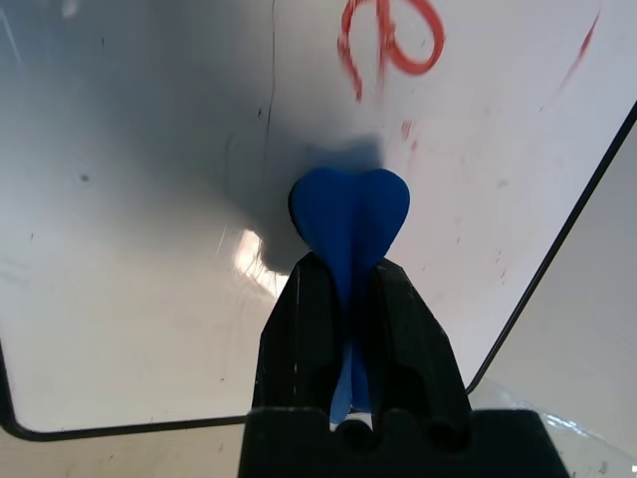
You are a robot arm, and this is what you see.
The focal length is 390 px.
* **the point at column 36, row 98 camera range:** 9.1 centimetres.
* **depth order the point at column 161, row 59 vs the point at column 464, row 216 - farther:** The point at column 464, row 216.
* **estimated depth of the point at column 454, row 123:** 12.5 centimetres.
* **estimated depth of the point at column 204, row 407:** 15.5 centimetres.
